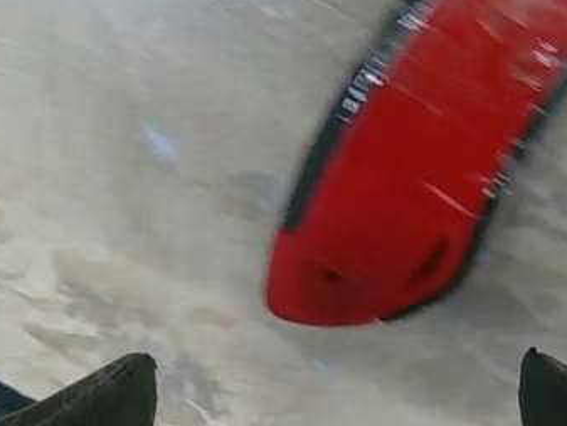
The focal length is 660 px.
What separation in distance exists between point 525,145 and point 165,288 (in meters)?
0.098

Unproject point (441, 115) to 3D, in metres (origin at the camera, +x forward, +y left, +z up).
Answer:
(0.117, -0.028, 0.017)

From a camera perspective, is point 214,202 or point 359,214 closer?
point 359,214

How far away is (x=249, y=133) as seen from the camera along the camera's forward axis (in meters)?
0.149

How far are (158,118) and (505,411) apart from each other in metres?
0.115

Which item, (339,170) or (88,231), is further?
(88,231)

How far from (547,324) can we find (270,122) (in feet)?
0.264

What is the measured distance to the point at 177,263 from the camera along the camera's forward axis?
0.565 feet

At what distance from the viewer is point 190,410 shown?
200 mm

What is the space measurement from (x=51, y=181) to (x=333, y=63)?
7.8 cm

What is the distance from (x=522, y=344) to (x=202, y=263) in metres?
0.083

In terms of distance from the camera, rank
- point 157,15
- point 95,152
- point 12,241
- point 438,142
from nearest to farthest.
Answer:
point 438,142 → point 157,15 → point 95,152 → point 12,241

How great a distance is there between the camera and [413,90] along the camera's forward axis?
116mm

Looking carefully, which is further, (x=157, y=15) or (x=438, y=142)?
(x=157, y=15)

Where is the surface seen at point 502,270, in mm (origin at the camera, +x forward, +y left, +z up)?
(149, -51, -13)

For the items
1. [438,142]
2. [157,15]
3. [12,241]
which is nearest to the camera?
[438,142]

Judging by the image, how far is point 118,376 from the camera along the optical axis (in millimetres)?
126

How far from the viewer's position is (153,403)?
14.8 cm

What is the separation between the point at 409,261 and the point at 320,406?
0.071 meters

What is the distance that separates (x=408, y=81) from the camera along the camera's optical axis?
0.115 m

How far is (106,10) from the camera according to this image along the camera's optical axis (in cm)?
14.4

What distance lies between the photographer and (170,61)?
0.146 m

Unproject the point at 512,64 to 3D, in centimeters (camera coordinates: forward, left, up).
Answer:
(11.1, -3.8, 2.5)
